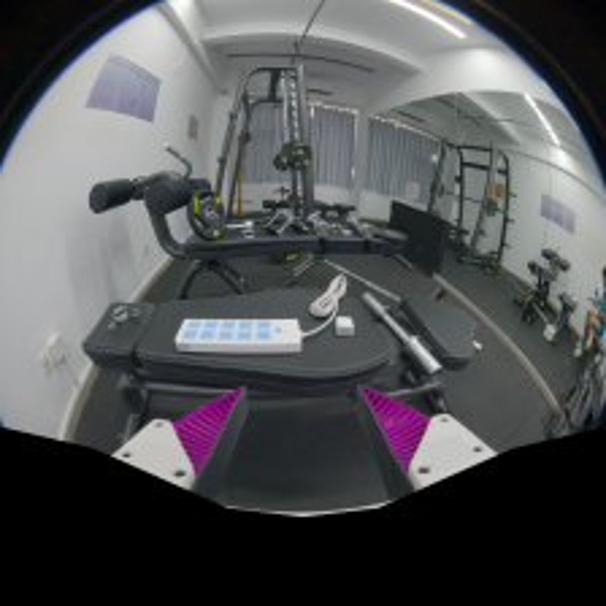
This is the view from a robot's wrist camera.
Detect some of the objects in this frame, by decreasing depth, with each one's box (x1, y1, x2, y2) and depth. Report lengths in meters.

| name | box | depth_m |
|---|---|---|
| gray curtain | [365, 119, 438, 203] | 4.102 |
| gray curtain | [243, 103, 354, 189] | 3.747 |
| black cable machine | [452, 146, 514, 276] | 3.000 |
| black flat panel | [390, 200, 449, 276] | 2.473 |
| black weight bench | [89, 173, 400, 300] | 0.698 |
| black weight bench | [84, 287, 476, 436] | 0.519 |
| white power strip | [176, 319, 303, 354] | 0.517 |

